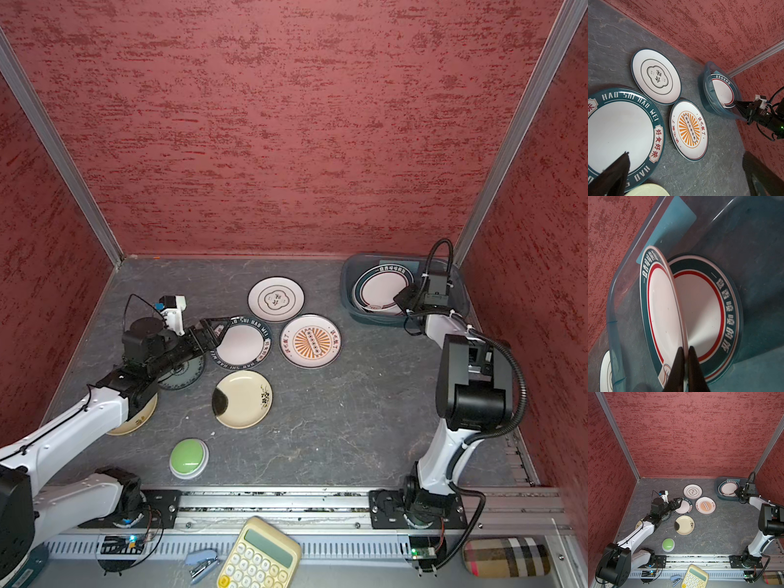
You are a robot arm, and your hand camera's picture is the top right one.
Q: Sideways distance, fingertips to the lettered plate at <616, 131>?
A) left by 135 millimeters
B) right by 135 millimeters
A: A)
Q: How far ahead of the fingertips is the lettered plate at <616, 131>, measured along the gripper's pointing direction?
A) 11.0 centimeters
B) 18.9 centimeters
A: A)
